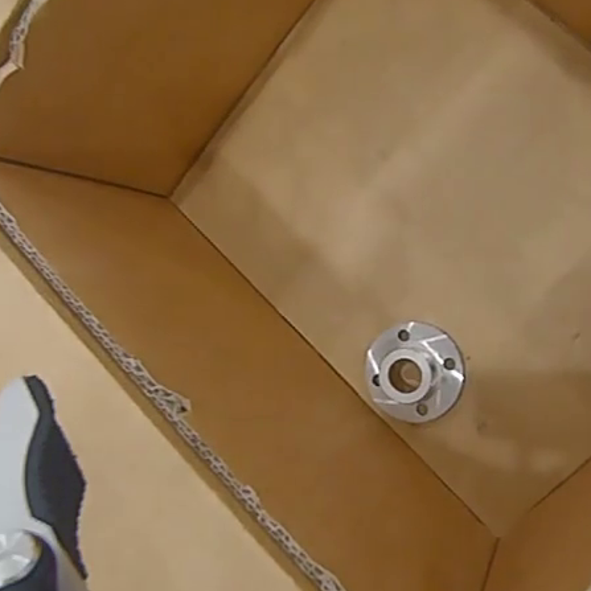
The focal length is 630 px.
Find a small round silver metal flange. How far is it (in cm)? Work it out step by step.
Pixel: (410, 372)
Opposite edges: (415, 321), (415, 425)
Span in pixels = 425 - 321 = 104 px
Real span ≈ 5.7 cm
Distance from the camera = focal length · real span / span in pixels = 630 · 5.7 / 104 = 34.5 cm
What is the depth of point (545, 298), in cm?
33.0
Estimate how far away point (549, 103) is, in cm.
31.9
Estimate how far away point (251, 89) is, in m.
0.368
